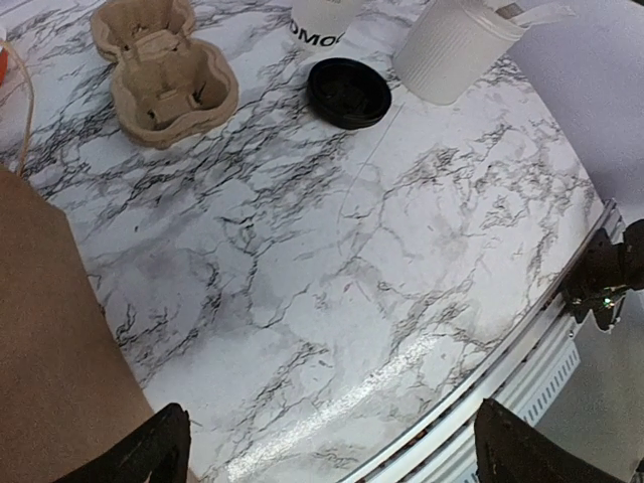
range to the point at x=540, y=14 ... 22.4 centimetres
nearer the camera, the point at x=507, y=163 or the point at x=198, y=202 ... the point at x=198, y=202
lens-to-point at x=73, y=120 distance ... 25.8 centimetres
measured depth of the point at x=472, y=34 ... 28.2 centimetres
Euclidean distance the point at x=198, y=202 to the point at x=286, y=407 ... 18.8 centimetres
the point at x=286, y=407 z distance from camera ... 25.7 centimetres
